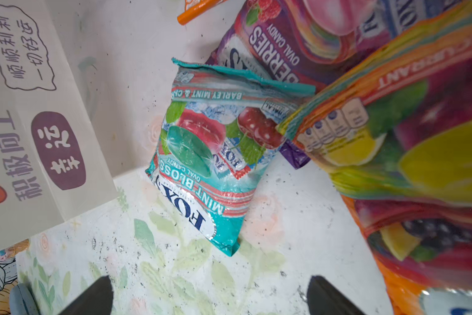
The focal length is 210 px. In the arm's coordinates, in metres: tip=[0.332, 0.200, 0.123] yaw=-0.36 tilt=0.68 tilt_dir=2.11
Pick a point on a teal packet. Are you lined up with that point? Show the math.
Teal packet: at (208, 165)
Where the gripper would land, going straight down: (273, 221)
Offset right in the image ~ -0.042 m
Offset up in the image ~ 0.048 m
Image right, in the arm's axes = (cos(yaw), sin(yaw)) = (cos(-0.36), sin(-0.36)) = (0.936, -0.352)
Image up, in the arm's axes = (-sin(yaw), cos(yaw)) = (0.352, 0.936)
Move = offset right * image right + offset up * image up = -0.042 * (0.936, -0.352) + 0.048 * (0.352, 0.936) = (-0.022, 0.060) m
New position = tip + move = (0.332, 0.200) + (-0.022, 0.060) = (0.310, 0.260) m
Distance to move = sqrt((-0.022)**2 + 0.060**2) = 0.064 m
Lined up (within 0.02 m)? 0.064 >= 0.02, so no
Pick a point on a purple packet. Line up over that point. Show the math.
Purple packet: at (289, 30)
Where the gripper would land, going straight down: (273, 221)
Offset right in the image ~ 0.018 m
Offset up in the image ~ 0.133 m
Image right, in the arm's axes = (cos(yaw), sin(yaw)) = (cos(-0.36), sin(-0.36)) = (0.936, -0.352)
Image up, in the arm's axes = (-sin(yaw), cos(yaw)) = (0.352, 0.936)
Move = offset right * image right + offset up * image up = 0.018 * (0.936, -0.352) + 0.133 * (0.352, 0.936) = (0.064, 0.118) m
New position = tip + move = (0.332, 0.200) + (0.064, 0.118) = (0.396, 0.318) m
Distance to move = sqrt(0.064**2 + 0.118**2) = 0.134 m
Lined up to begin with (within 0.02 m)? 0.134 >= 0.02, so no
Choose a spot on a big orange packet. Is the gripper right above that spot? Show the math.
Big orange packet: at (433, 133)
Where the gripper would land, going straight down: (273, 221)
Offset right in the image ~ 0.078 m
Offset up in the image ~ 0.063 m
Image right, in the arm's axes = (cos(yaw), sin(yaw)) = (cos(-0.36), sin(-0.36)) = (0.936, -0.352)
Image up, in the arm's axes = (-sin(yaw), cos(yaw)) = (0.352, 0.936)
Move = offset right * image right + offset up * image up = 0.078 * (0.936, -0.352) + 0.063 * (0.352, 0.936) = (0.095, 0.032) m
New position = tip + move = (0.332, 0.200) + (0.095, 0.032) = (0.427, 0.232) m
Distance to move = sqrt(0.095**2 + 0.032**2) = 0.100 m
Lined up (within 0.02 m)? 0.100 >= 0.02, so no
